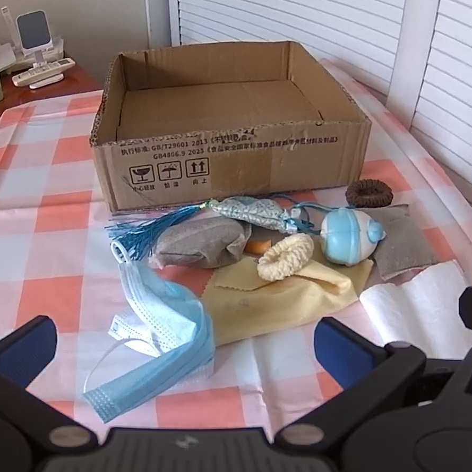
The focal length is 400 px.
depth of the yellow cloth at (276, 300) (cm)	28
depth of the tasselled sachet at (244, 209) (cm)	33
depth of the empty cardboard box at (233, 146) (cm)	33
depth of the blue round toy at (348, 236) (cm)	29
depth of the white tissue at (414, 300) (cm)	27
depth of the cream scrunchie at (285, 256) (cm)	29
